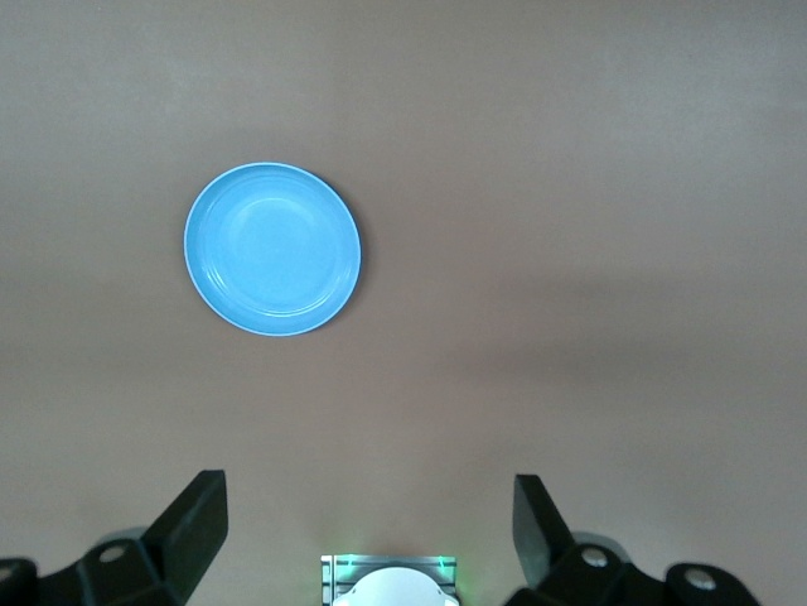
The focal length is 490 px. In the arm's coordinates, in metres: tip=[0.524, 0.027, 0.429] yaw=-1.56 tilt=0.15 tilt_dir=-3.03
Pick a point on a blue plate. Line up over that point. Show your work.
Blue plate: pixel (272, 251)
Spot straight below the gripper: (388, 260)
Error right in the image ≈ -0.134 m
Error up in the image ≈ 0.013 m
Image right, in the arm's axes = (cos(yaw), sin(yaw)) = (cos(-1.56), sin(-1.56)) = (0.011, -1.000)
Image up, in the arm's axes = (-sin(yaw), cos(yaw)) = (1.000, 0.011)
Move = error right × image right + error up × image up = -0.134 × (0.011, -1.000) + 0.013 × (1.000, 0.011) = (0.012, 0.134) m
Target = tip + move = (0.524, 0.027) + (0.012, 0.134) = (0.536, 0.161) m
Length of the move = √(0.012² + 0.134²) = 0.135 m
Lined up already (within 0.02 m)? 0.135 ≥ 0.02, so no
